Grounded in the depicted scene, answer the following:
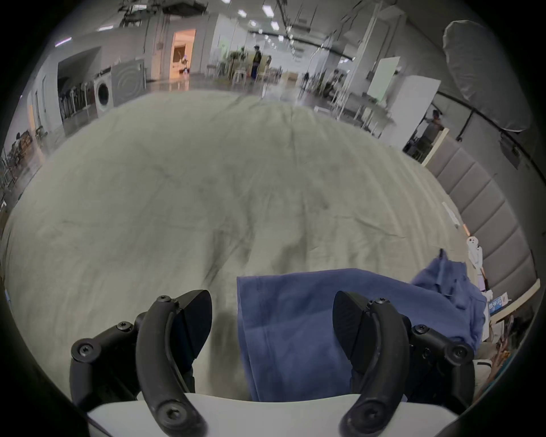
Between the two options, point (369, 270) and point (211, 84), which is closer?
point (369, 270)

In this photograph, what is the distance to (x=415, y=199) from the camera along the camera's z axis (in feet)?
1.164

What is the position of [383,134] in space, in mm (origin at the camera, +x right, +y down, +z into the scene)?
(2178, -1675, 2430)

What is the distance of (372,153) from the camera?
445 mm

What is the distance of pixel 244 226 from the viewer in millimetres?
153

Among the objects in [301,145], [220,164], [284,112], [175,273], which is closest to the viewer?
[175,273]

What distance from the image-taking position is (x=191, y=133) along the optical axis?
238 millimetres

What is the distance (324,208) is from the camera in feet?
0.662

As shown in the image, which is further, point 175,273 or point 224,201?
point 224,201

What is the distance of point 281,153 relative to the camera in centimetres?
26.1

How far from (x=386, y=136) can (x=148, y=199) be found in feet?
11.577

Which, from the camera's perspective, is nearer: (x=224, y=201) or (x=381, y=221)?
(x=224, y=201)

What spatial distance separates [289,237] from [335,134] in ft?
1.405

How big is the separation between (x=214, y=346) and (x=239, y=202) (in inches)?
5.39

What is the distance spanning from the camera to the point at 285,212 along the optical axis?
0.178 metres

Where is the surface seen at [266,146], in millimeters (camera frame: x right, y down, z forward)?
(-12, -126, 262)

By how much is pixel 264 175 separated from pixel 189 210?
107mm

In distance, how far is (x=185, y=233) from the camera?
13.2 cm

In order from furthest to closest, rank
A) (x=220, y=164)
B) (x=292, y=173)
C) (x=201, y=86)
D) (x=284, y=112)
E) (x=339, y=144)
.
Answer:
(x=201, y=86) → (x=284, y=112) → (x=339, y=144) → (x=292, y=173) → (x=220, y=164)

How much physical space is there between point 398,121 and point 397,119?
0.070 metres

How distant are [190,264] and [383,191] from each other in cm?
36.7

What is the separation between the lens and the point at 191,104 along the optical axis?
13.60 inches

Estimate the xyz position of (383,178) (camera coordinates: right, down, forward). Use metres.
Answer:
(0.277, -0.102, 0.339)
